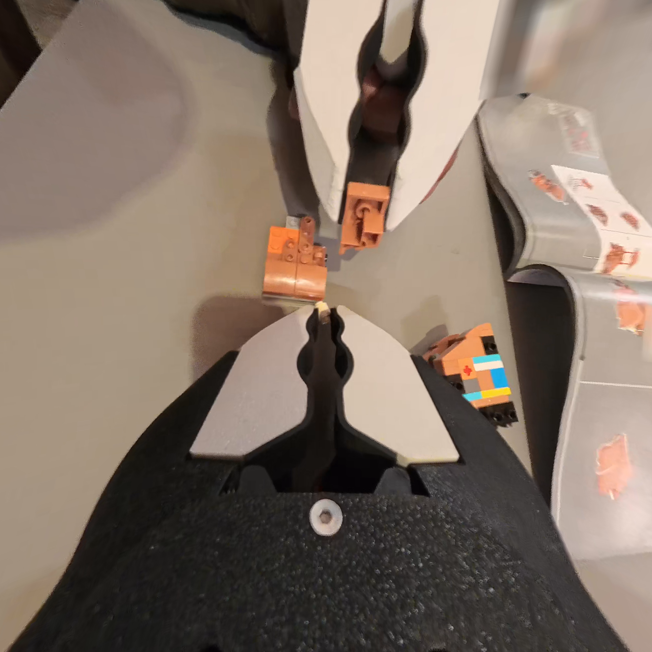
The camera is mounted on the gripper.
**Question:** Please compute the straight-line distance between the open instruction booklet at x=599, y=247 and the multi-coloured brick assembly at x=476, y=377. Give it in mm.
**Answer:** Looks like 153 mm.

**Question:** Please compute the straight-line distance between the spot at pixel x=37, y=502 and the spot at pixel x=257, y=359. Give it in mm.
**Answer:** Looks like 112 mm.

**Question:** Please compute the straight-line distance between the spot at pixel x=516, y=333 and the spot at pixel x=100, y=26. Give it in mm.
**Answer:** Looks like 335 mm.

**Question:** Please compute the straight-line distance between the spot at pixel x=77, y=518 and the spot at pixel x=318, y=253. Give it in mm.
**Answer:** Looks like 158 mm.

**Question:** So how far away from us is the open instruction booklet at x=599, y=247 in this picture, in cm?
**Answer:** About 18.8 cm from the camera.

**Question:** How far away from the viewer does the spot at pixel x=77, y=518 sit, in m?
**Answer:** Looks like 0.112 m.

